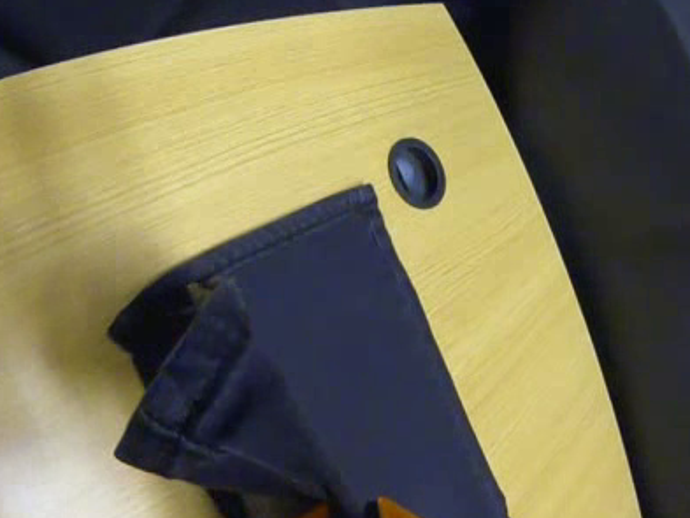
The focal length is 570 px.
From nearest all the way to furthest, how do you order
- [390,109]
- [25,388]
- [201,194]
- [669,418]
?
[25,388], [201,194], [390,109], [669,418]

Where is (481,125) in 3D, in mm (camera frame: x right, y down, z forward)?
(121, -136, 477)

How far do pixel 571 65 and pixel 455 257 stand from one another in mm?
219

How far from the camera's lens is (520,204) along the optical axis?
49.0cm

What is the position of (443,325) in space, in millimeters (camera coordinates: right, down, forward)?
(70, 54, 392)

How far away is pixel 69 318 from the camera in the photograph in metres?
0.240

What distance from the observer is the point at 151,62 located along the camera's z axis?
0.292 metres

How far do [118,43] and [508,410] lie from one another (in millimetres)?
703

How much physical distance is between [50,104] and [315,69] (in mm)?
184

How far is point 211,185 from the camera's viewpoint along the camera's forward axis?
0.303 m

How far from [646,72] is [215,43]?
332 millimetres

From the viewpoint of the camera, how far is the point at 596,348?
55.8 centimetres

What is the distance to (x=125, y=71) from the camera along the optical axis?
28.1 cm

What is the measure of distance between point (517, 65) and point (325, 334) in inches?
13.33

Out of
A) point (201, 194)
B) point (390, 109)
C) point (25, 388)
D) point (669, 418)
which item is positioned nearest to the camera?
point (25, 388)

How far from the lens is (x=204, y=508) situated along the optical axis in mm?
259

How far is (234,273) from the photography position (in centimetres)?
28.8

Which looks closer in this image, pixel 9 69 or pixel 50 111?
pixel 50 111

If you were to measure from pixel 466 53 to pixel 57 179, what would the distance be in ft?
1.294

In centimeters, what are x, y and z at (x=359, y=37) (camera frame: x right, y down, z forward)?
(1.0, -19.4, 40.3)

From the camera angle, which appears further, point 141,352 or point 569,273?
point 569,273

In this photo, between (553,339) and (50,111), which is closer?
(50,111)

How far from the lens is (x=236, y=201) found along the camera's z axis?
0.310 metres
